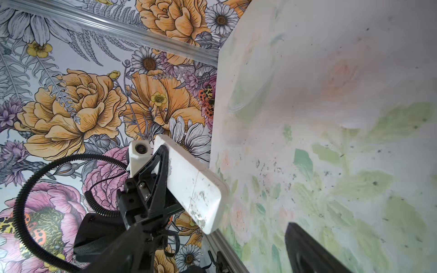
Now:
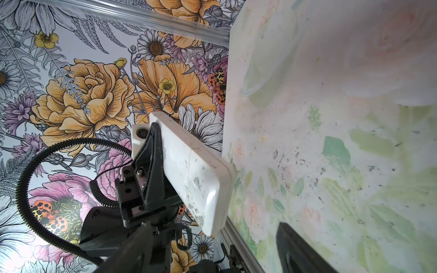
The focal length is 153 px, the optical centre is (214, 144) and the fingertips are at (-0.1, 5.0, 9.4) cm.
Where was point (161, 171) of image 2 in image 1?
[165, 184]
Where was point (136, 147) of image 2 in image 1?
[135, 161]
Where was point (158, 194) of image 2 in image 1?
[160, 203]
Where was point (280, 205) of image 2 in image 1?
[262, 208]
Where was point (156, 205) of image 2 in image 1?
[157, 213]
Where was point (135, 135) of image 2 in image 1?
[134, 150]
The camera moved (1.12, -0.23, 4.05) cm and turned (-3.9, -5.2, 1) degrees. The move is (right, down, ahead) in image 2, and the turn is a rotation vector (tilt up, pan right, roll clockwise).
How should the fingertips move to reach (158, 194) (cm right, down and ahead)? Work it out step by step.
Same point in image 1: (160, 203)
Lens distortion: small
Corrected for the turn = (160, 203) rotated by (3.9, 5.2, -1) degrees = (177, 191)
Parallax in x = 177 - 158 = 19 px
Pixels from centre = 177 - 214 = -37 px
Depth = (focal length * move right - pixels from centre * move ahead) / parallax = (153 * 1.12 - (-37) * 4.05) / 19 = (171.36 - (-149.85)) / 19 = 321.21 / 19 = 16.9 cm
Right of the camera ≈ -6.2 cm
Down from the camera ≈ 5.1 cm
Offset = (right, down, depth) - fingertips = (-6.2, 5.1, 16.9) - (-0.1, 5.0, 9.4) = (-6.1, 0.1, 7.5) cm
Is that point where the fingertips would close? no
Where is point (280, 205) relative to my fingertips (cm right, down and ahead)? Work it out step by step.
Same point in image 1: (262, 208)
Lens distortion: small
Corrected for the turn = (262, 208) rotated by (3.9, 5.2, -1) degrees = (277, 197)
Parallax in y = 197 - 205 = -8 px, too small to triangulate
Depth ≈ 29.6 cm
Right of the camera ≈ 12.9 cm
Down from the camera ≈ 11.1 cm
Offset = (right, down, depth) - fingertips = (12.9, 11.1, 29.6) - (-0.1, 5.0, 9.4) = (13.0, 6.1, 20.2) cm
Is that point where the fingertips would close? no
